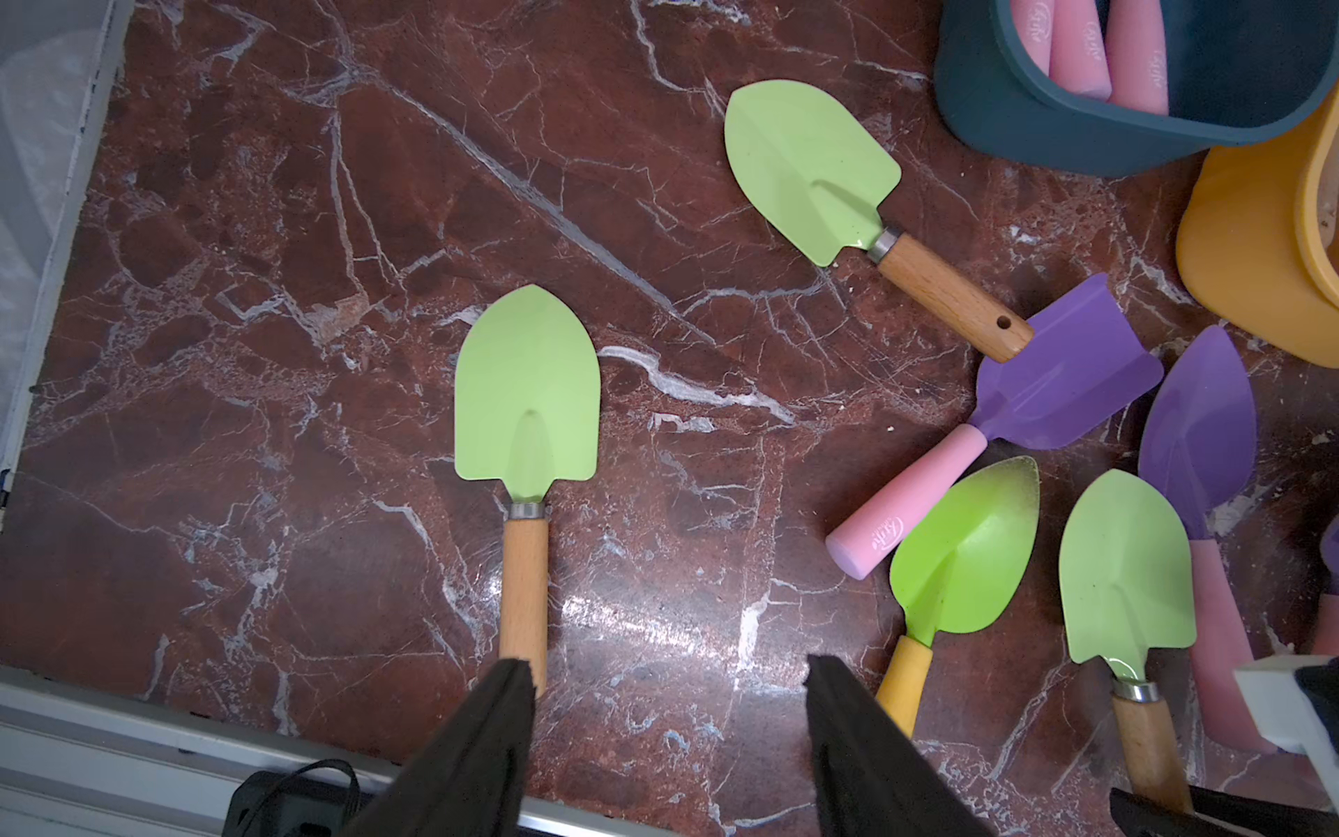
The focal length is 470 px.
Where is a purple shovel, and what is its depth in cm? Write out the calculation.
Location: (1085, 367)
Edges: (847, 518), (1129, 326)
Apparent size = sqrt((1129 - 847)**2 + (518 - 326)**2) = 341 px
True size ~ 18.8 cm
Depth = focal length * true size / apparent size = 470 * 18.8 / 341 = 25.9 cm
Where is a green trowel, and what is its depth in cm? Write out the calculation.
Location: (811, 167)
Edges: (736, 90), (987, 356)
Apparent size = sqrt((987 - 736)**2 + (356 - 90)**2) = 366 px
True size ~ 18.6 cm
Depth = focal length * true size / apparent size = 470 * 18.6 / 366 = 23.9 cm
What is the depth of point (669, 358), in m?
0.256
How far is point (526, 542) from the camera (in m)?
0.233
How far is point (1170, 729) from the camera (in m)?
0.251
